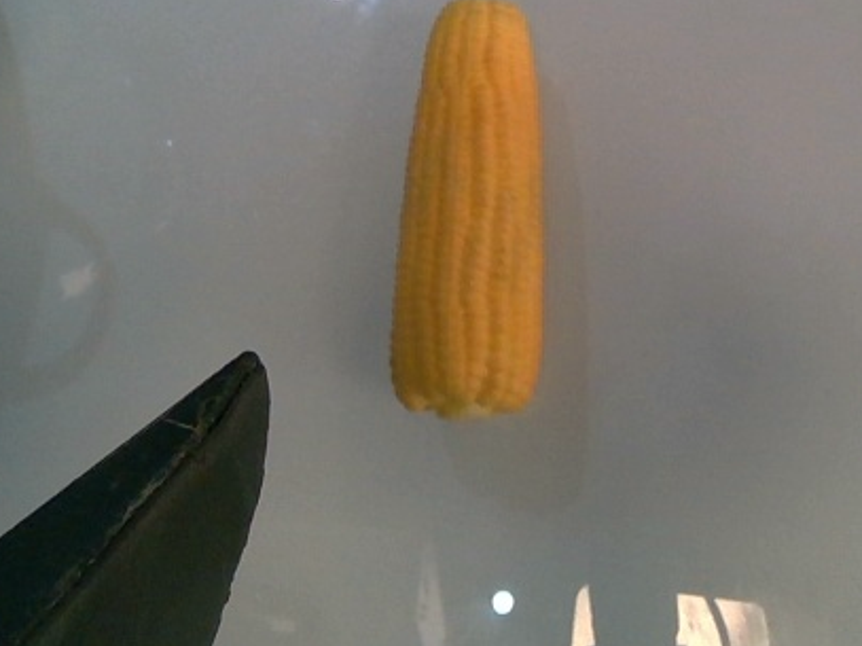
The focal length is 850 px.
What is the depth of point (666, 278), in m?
0.32
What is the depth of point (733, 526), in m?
0.29
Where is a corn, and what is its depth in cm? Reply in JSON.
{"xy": [471, 214], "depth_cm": 27.0}
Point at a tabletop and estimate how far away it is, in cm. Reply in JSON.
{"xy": [820, 106], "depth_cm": 33.9}
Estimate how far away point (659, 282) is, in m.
0.32
